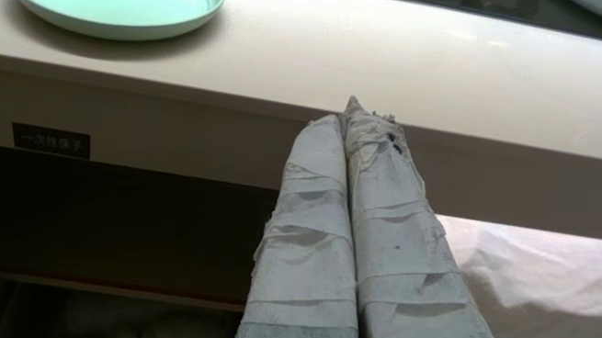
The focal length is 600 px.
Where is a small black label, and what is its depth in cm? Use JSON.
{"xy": [51, 140], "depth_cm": 54.0}
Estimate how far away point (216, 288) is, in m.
0.879
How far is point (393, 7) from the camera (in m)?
0.720
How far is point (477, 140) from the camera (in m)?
0.516
